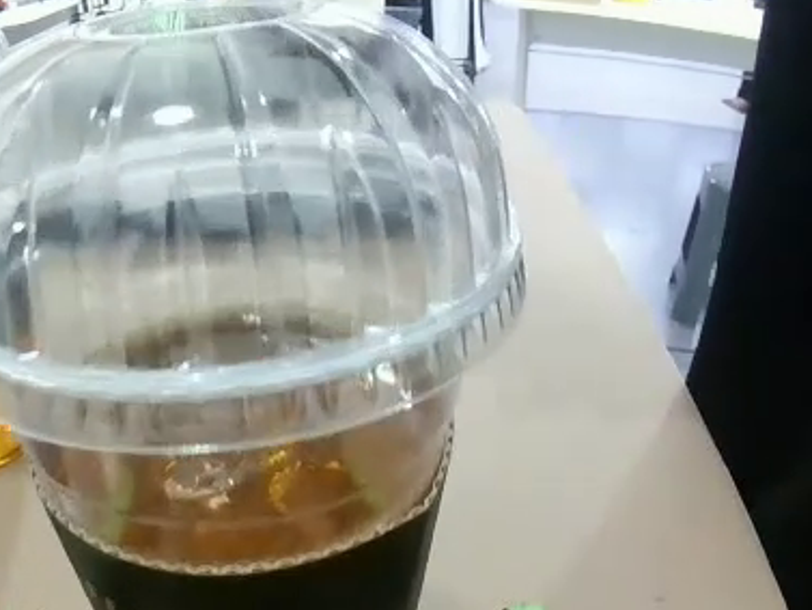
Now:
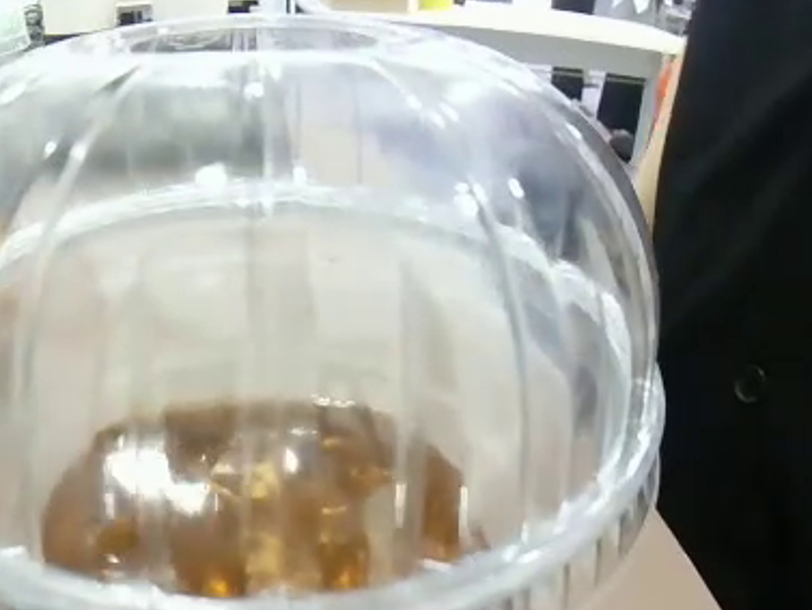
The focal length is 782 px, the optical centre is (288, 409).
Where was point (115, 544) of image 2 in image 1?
moved
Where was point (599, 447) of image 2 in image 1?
moved
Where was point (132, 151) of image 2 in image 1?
moved
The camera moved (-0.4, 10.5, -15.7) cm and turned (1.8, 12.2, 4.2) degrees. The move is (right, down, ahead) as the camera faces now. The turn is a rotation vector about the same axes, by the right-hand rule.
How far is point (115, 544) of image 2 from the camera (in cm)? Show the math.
Match in image 1: it moved, so can't triangulate
Depth ≈ 7.2 cm
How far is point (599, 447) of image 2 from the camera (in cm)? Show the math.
Match in image 1: it moved, so can't triangulate
Depth ≈ 7.8 cm
